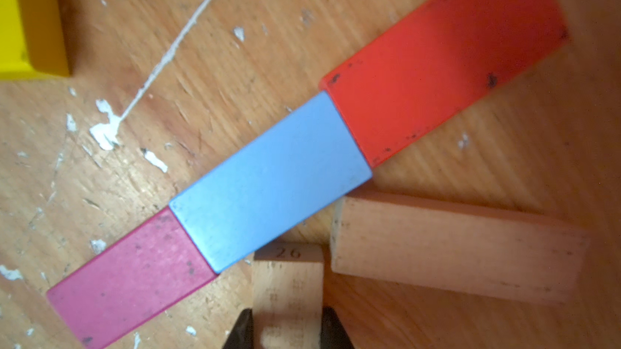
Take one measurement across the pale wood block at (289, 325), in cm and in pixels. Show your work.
Actual span ≈ 2.3 cm
Endpoints: (253, 325), (320, 326)
Apparent span = sqrt((320 - 253)^2 + (326 - 325)^2) = 67 px
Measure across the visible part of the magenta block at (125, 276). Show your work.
Actual span ≈ 2.8 cm
Endpoints: (106, 249), (153, 316)
Apparent span = sqrt((153 - 106)^2 + (316 - 249)^2) = 82 px
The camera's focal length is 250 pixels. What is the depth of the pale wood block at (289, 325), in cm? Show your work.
Distance = focal length * actual span / apparent span = 250 * 2.3 / 67 = 8.6 cm
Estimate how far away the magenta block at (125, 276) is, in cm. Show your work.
Distance = focal length * actual span / apparent span = 250 * 2.8 / 82 = 8.5 cm
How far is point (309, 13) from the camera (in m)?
0.083
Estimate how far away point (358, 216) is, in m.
0.079
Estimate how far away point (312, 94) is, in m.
0.087
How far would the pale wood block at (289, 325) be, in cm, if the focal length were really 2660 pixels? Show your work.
Distance = focal length * actual span / apparent span = 2660 * 2.3 / 67 = 91.3 cm
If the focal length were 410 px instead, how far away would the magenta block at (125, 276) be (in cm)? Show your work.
Distance = focal length * actual span / apparent span = 410 * 2.8 / 82 = 14.0 cm
